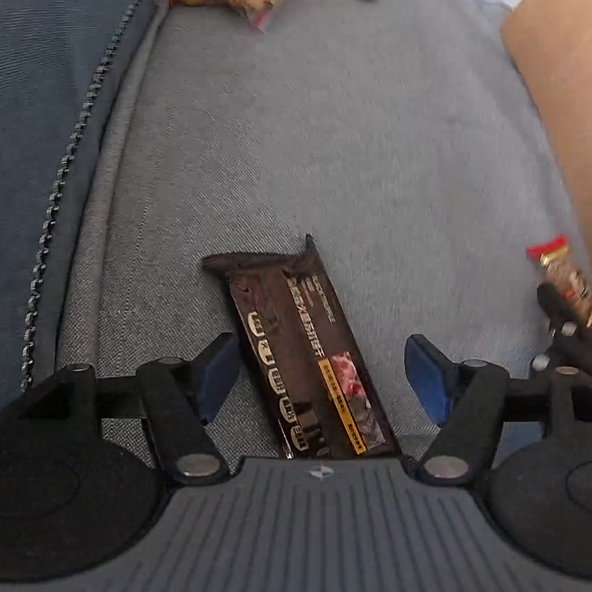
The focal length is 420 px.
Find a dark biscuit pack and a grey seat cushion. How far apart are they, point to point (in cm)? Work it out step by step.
Dark biscuit pack: pixel (320, 397), depth ≈ 14.7 cm
Grey seat cushion: pixel (383, 129), depth ≈ 24.2 cm
Difference in the image plane ≈ 12.9 cm
Depth difference = 24.2 − 14.7 = 9.5 cm
Total distance = √(difference in the image plane² + depth difference²) = √(12.9² + 9.5²) = 16.0 cm
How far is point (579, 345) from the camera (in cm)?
16.0
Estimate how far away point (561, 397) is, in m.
0.076
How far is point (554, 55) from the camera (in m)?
0.268
